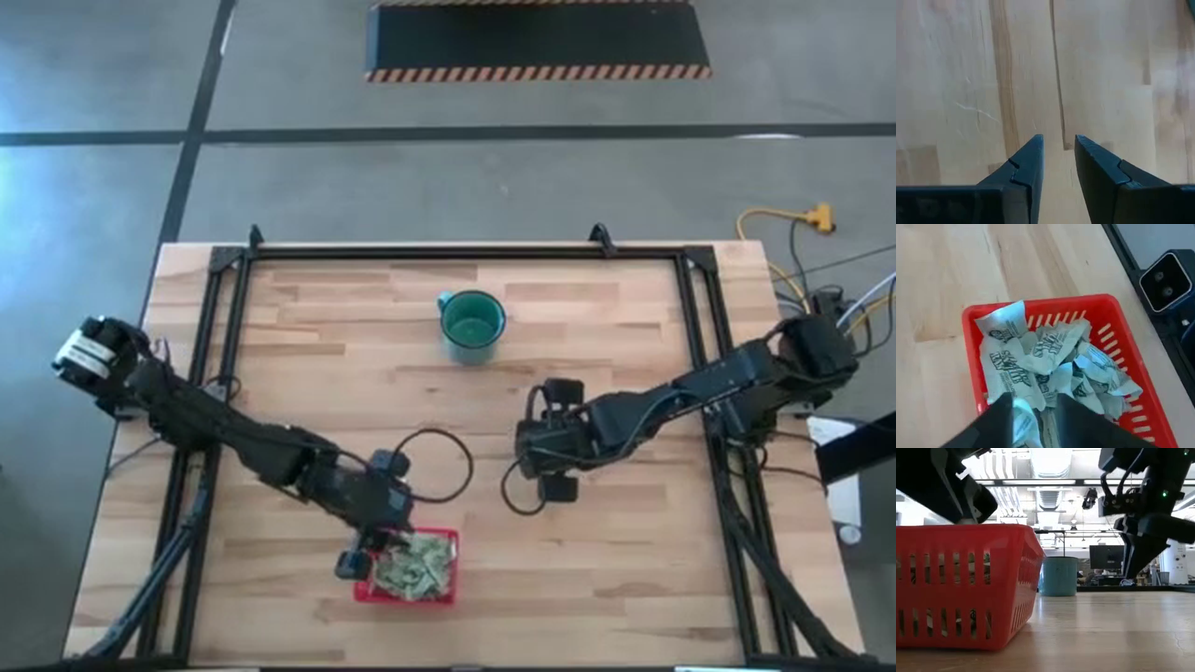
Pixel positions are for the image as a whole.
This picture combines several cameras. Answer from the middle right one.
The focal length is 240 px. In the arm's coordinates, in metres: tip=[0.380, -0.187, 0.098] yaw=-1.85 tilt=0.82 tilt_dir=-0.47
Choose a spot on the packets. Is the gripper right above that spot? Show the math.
Packets: at (1056, 352)
Spot straight below the gripper: (1023, 416)
Error right in the image ≈ 0.024 m
Error up in the image ≈ 0.043 m
Image right, in the arm's axes = (cos(yaw), sin(yaw)) = (cos(-1.85), sin(-1.85)) = (-0.276, -0.961)
Image up, in the arm's axes = (-sin(yaw), cos(yaw)) = (0.961, -0.276)
Move = error right * image right + error up * image up = 0.024 * (-0.276, -0.961) + 0.043 * (0.961, -0.276) = (0.035, -0.035) m
Target = tip + move = (0.380, -0.187) + (0.035, -0.035) = (0.415, -0.222) m
Length of the move = sqrt(0.035^2 + (-0.035)^2) = 0.049 m
Lined up (within 0.02 m)? 0.049 >= 0.02, so no
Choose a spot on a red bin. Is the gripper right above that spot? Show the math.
Red bin: at (1072, 300)
Spot straight below the gripper: (1023, 416)
Error right in the image ≈ 0.037 m
Error up in the image ≈ 0.082 m
Image right, in the arm's axes = (cos(yaw), sin(yaw)) = (cos(-1.85), sin(-1.85)) = (-0.276, -0.961)
Image up, in the arm's axes = (-sin(yaw), cos(yaw)) = (0.961, -0.276)
Move = error right * image right + error up * image up = 0.037 * (-0.276, -0.961) + 0.082 * (0.961, -0.276) = (0.069, -0.058) m
Target = tip + move = (0.380, -0.187) + (0.069, -0.058) = (0.449, -0.245) m
Length of the move = sqrt(0.069^2 + (-0.058)^2) = 0.090 m
Lined up (within 0.02 m)? 0.090 >= 0.02, so no
